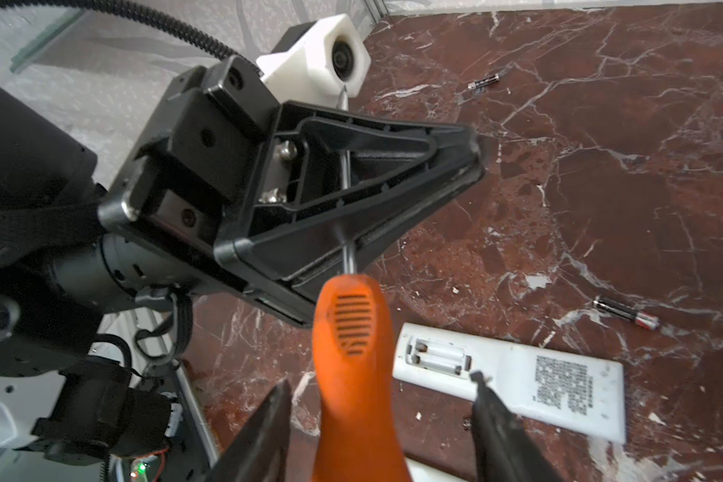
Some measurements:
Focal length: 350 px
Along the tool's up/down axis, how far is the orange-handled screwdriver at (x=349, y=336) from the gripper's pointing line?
Up by 2.1 cm.
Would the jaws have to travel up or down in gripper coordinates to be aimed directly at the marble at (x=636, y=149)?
Down.
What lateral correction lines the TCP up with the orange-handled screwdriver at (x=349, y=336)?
Left by 0.6 cm.
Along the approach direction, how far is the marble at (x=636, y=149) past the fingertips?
Approx. 26.7 cm.
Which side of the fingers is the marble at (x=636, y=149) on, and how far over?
Right by 26.3 cm.
